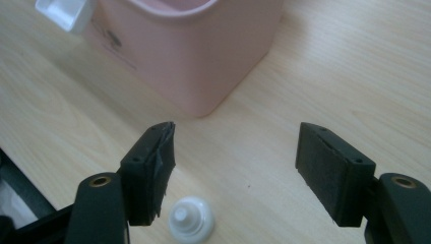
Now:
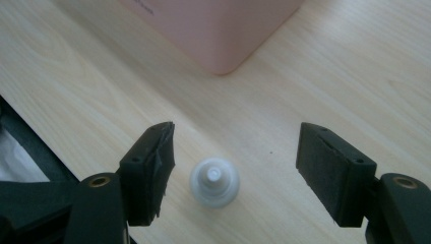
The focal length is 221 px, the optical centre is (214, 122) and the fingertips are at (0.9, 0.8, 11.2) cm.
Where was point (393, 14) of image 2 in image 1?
[351, 52]
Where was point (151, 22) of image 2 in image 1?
[137, 75]
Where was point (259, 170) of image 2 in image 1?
[237, 204]
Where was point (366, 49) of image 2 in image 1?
[330, 84]
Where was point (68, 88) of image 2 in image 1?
[63, 138]
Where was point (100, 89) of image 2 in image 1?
[91, 137]
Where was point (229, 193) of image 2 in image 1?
[202, 230]
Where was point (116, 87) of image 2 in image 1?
[106, 134]
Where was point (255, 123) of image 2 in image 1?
[233, 159]
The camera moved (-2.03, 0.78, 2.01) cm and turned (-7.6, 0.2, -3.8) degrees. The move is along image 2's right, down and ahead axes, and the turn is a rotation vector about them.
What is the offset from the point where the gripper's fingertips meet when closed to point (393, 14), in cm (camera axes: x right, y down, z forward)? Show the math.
In image 1: (351, 52)
Lens distortion: small
Corrected for the turn = (351, 52) rotated by (7.6, -0.2, 3.8) degrees = (362, 28)
Shift in x = 362 - 393 = -31 px
Pixels from centre = 362 - 214 = 148 px
Depth = (focal length × move right - pixels from centre × move ahead) / shift = (221 × (-2.03) - 148 × 2.01) / (-31) = (-448.63 - 297.48) / (-31) = -746.11 / (-31) = 24.1 cm
Right of the camera ≈ 19.7 cm
Down from the camera ≈ -11.9 cm
From the fingertips = (right, down, depth) - fingertips = (19.7, -11.9, 24.1) - (0.9, 0.8, 11.2) = (18.8, -12.7, 12.9) cm
Between the fingers? no
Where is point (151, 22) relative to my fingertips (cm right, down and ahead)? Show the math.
In image 1: (137, 75)
Lens distortion: small
Corrected for the turn = (137, 75) rotated by (7.6, -0.2, 3.8) degrees = (137, 38)
Shift in y = 38 - 22 = 16 px
Pixels from centre = 38 - 122 = -84 px
Depth = (focal length × move down - pixels from centre × move ahead) / shift = (221 × 0.78 - (-84) × 2.01) / 16 = (172.38 - (-168.84)) / 16 = 341.22 / 16 = 21.3 cm
Right of the camera = (x - centre x) × depth / focal length = (151 - 214) × 21.3 / 221 = -6.1 cm
Down from the camera = (y - centre y) × depth / focal length = (22 - 122) × 21.3 / 221 = -9.6 cm
From the fingertips = (right, down, depth) - fingertips = (-6.1, -9.6, 21.3) - (0.9, 0.8, 11.2) = (-7.0, -10.4, 10.1) cm
Between the fingers? no
